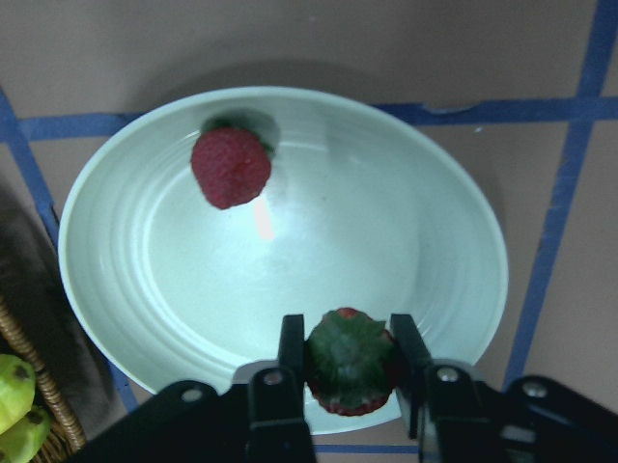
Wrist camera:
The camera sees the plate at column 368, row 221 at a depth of 201 millimeters.
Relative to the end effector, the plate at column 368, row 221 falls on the right.
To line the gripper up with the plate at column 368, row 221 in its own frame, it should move 10 millimeters to the right and 33 millimeters up.
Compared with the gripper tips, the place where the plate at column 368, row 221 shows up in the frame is higher.
